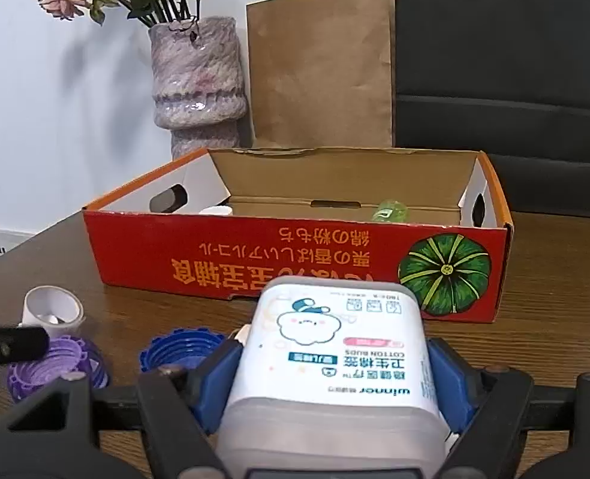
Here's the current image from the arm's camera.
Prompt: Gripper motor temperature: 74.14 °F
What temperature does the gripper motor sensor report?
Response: 74.14 °F

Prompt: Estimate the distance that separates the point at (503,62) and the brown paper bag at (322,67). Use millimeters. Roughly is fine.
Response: 225

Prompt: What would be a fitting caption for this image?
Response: Gripper holding a cotton bud container

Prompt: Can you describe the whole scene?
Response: A black gripper with blue pads holds a plastic container of cotton buds above a brown wooden table. Behind it is an open red cardboard box with upside-down printing and a green pumpkin picture, and blue and purple plastic pieces lie to the left. A vase of flowers, a brown paper bag and a black padded surface are in the background.

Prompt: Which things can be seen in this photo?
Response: A red cardboard box, a cotton bud container, a vase of flowers, a brown paper bag, blue and purple plastic rings or lids, a small white roll-like item and a black gripper are in view.

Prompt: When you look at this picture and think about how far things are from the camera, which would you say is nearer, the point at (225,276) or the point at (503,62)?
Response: point at (225,276)

